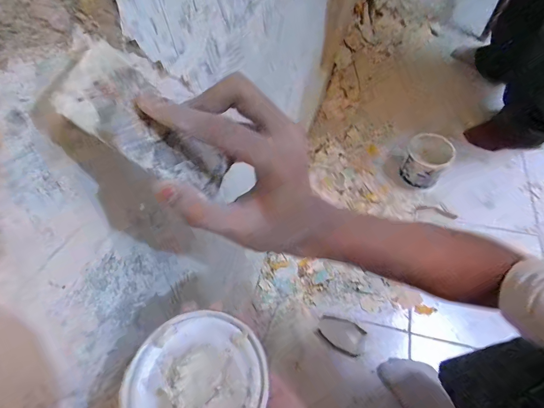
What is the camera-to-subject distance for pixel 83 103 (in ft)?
0.499

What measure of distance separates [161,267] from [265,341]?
0.448 metres

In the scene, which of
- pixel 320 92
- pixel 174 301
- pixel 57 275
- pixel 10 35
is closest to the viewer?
pixel 10 35

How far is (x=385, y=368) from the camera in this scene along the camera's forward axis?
2.173 feet

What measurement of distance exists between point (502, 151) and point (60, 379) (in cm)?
115.1

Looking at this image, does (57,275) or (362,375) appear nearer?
(57,275)

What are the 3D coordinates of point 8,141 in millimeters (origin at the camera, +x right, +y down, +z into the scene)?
(-121, -29, 147)

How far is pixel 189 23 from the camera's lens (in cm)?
26.4

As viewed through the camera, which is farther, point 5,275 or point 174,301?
point 174,301

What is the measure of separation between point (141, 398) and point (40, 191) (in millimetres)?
168

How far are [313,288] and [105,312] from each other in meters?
0.550

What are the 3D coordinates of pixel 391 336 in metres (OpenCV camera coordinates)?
(0.261, 0.289, 0.702)

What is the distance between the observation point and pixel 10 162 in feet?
0.495

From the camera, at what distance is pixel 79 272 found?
213 millimetres

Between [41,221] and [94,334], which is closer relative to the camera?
[41,221]

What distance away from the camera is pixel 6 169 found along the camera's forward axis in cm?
15.0

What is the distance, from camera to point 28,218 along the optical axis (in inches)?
6.54

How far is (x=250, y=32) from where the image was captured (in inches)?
15.30

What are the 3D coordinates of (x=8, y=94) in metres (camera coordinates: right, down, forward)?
(-0.117, -0.048, 0.142)

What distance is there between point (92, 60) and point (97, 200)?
91mm

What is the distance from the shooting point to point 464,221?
0.853 m

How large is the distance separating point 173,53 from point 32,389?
0.817 feet

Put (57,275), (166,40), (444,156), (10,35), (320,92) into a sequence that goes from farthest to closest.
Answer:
1. (320,92)
2. (444,156)
3. (166,40)
4. (57,275)
5. (10,35)
